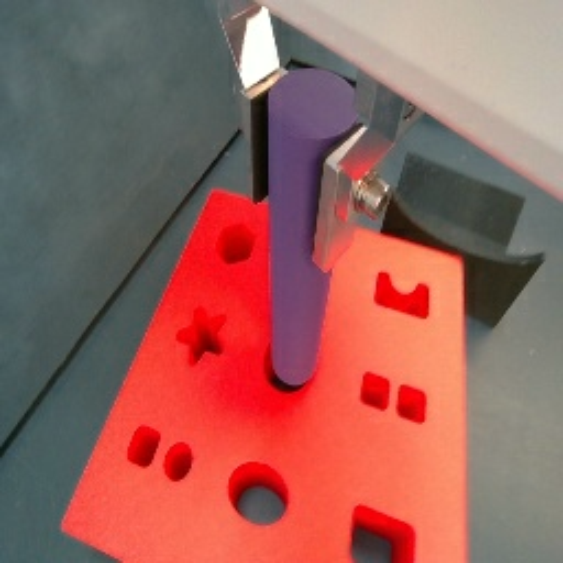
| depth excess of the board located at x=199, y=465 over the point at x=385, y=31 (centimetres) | 14.7 |
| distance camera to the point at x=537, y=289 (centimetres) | 33.4 |
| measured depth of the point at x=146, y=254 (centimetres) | 35.7 |
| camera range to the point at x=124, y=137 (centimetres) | 34.4 |
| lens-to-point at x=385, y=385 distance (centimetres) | 24.2 |
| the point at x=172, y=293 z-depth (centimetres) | 27.5 |
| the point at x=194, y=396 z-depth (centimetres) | 23.6 |
